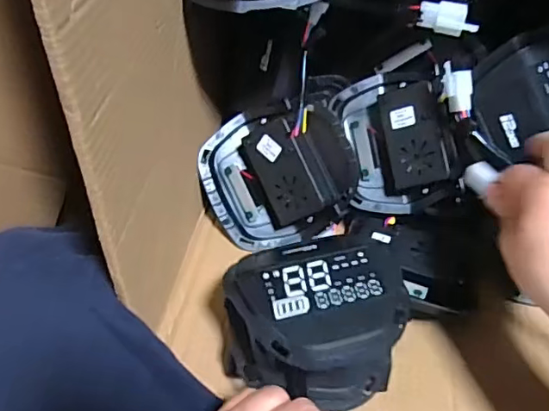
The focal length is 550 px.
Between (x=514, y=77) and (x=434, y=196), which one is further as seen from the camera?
(x=434, y=196)

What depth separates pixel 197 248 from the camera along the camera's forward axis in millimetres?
489

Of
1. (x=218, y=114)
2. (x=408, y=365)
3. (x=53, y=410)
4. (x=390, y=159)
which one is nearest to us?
(x=53, y=410)

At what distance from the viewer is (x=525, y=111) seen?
43.2 cm

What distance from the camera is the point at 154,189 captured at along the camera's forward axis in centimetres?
39.6

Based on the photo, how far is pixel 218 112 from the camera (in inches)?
20.98

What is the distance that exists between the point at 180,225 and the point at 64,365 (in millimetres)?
159

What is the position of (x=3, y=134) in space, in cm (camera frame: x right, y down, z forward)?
(-19.5, -5.1, 39.3)

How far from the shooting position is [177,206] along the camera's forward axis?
1.486 ft

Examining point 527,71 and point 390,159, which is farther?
point 390,159

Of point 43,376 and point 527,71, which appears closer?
point 43,376

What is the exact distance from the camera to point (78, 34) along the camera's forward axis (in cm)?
25.7

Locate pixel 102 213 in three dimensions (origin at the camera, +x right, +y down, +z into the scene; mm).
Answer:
(-96, 4, 306)

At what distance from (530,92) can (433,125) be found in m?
0.078

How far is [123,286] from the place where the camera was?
34.6 cm

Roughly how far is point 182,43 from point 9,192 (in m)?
0.175

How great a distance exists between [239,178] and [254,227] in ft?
0.157

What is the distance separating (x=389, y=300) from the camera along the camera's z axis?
1.217ft

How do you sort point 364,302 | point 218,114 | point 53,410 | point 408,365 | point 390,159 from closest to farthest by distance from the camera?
point 53,410 < point 364,302 < point 408,365 < point 390,159 < point 218,114

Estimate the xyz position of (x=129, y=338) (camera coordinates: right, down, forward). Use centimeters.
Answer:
(-9.3, 8.5, 35.0)

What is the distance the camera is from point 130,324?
0.353 m

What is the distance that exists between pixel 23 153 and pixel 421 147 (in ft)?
1.056

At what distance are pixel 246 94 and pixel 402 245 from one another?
199 mm
